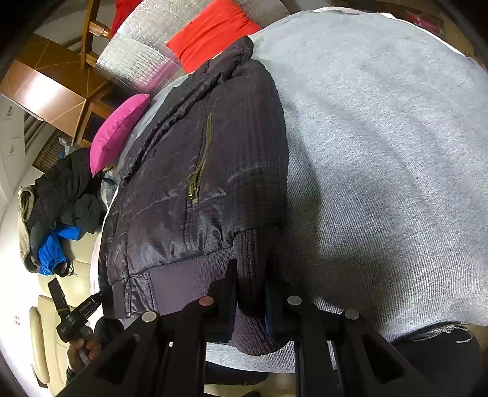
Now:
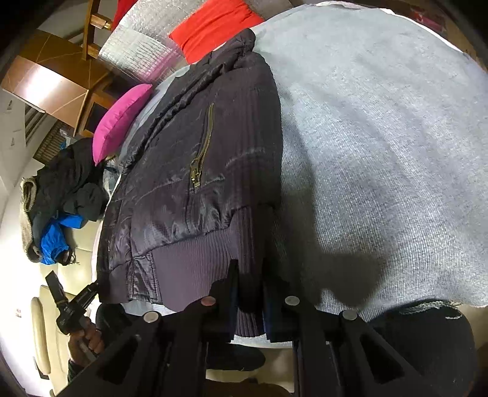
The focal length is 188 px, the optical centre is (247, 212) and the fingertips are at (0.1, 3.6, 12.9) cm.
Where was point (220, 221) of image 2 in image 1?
[223, 242]
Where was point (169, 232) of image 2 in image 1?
[167, 251]
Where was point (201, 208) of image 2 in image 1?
[200, 226]
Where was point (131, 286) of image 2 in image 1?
[129, 304]
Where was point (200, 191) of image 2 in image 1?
[199, 208]
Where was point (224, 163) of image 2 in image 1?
[225, 179]
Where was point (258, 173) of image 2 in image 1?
[263, 191]
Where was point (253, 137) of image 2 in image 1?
[256, 151]
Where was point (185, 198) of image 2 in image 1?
[183, 215]
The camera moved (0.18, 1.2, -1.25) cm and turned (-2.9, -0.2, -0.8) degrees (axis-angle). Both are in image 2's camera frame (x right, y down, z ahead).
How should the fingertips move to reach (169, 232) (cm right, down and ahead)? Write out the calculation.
Same point in image 1: (167, 251)
Lens distortion: too large to triangulate
Depth ≈ 15.5 cm
Right of the camera ≈ -6.9 cm
Down from the camera ≈ 1.8 cm
Offset = (right, down, depth) - fingertips = (-6.9, 1.8, 15.5) - (0.1, 3.6, 12.9) = (-7.0, -1.8, 2.6) cm
Between the fingers? no
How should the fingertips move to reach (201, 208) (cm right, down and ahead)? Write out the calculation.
Same point in image 1: (200, 226)
Lens distortion: small
Without the rotation = (200, 226) rotated by (2.9, 0.2, 0.8) degrees = (201, 216)
Parallax in y = 216 - 208 = 8 px, too small to triangulate
Depth ≈ 13.4 cm
Right of the camera = (x - centre x) × depth / focal length = (201 - 247) × 13.4 / 188 = -3.3 cm
Down from the camera = (y - centre y) × depth / focal length = (208 - 212) × 13.4 / 188 = -0.3 cm
Offset = (right, down, depth) - fingertips = (-3.3, -0.3, 13.4) - (0.1, 3.6, 12.9) = (-3.4, -3.9, 0.5) cm
Between the fingers? no
